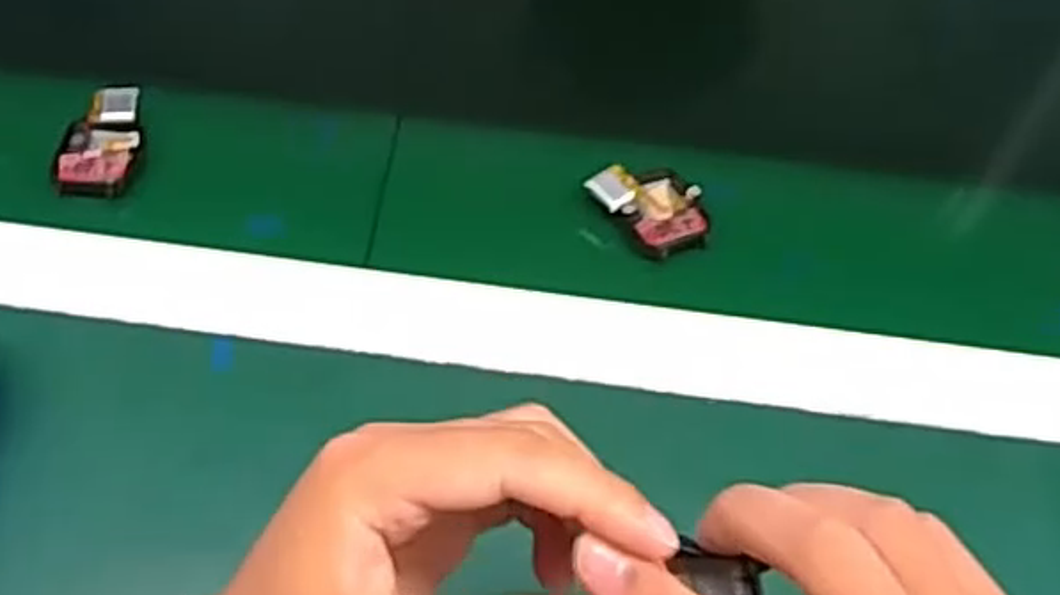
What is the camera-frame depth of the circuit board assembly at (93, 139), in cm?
51.3
